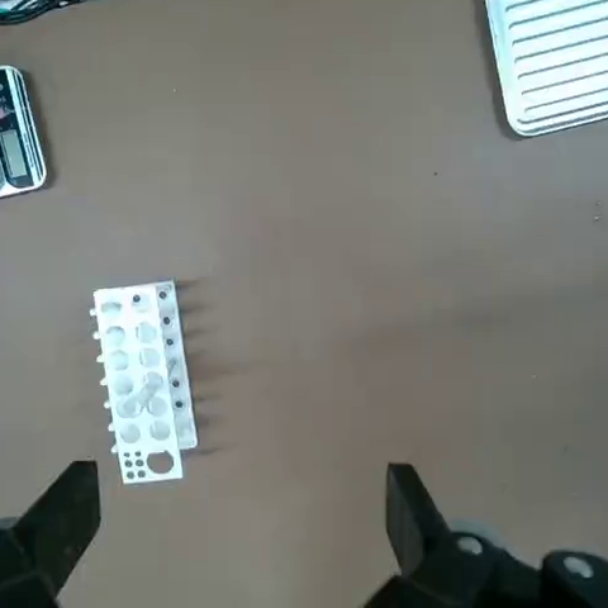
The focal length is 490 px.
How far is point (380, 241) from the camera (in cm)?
61.6
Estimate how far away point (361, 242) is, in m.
0.617
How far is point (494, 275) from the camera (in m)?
0.617
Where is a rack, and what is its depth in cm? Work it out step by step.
Position in the image: (141, 383)
Opposite edges: (131, 287), (159, 480)
Span in pixels = sqrt((159 - 131)^2 + (480 - 287)^2) = 195 px
Real span ≈ 21.9 cm
Depth = focal length * real span / span in pixels = 490 * 21.9 / 195 = 55.0 cm
